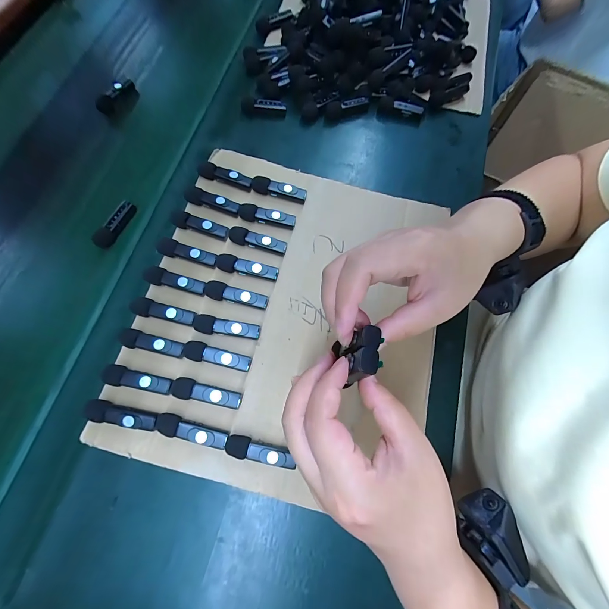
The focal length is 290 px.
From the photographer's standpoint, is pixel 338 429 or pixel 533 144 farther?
pixel 533 144

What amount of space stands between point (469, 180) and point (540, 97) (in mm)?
414

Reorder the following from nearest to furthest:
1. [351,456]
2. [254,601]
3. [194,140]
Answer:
[351,456], [254,601], [194,140]

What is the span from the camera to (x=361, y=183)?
394 millimetres

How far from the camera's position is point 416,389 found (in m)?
0.283

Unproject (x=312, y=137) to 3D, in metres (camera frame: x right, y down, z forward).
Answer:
(0.011, -0.237, 0.412)

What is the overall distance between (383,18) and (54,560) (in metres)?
0.719

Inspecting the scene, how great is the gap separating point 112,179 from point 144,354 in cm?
31.0

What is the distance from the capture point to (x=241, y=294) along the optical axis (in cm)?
29.6

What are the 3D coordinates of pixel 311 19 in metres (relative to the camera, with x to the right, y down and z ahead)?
(0.010, -0.414, 0.423)

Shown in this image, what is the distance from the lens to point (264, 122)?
0.417 metres

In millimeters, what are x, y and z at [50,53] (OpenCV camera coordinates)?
(-437, -431, 500)

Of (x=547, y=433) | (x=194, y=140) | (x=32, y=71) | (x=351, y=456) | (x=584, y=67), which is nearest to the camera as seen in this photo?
(x=351, y=456)

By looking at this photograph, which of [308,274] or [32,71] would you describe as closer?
[308,274]

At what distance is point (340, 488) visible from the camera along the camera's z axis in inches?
5.64

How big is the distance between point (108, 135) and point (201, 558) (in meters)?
0.550

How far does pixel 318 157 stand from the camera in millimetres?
401

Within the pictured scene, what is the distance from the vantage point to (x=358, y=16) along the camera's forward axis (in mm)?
382

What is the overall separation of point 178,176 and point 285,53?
0.244 meters

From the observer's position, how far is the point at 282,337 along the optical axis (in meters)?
0.302

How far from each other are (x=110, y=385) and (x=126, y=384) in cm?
1.6

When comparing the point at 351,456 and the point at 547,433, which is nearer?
the point at 351,456

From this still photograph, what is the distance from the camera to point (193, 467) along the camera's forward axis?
0.264 m
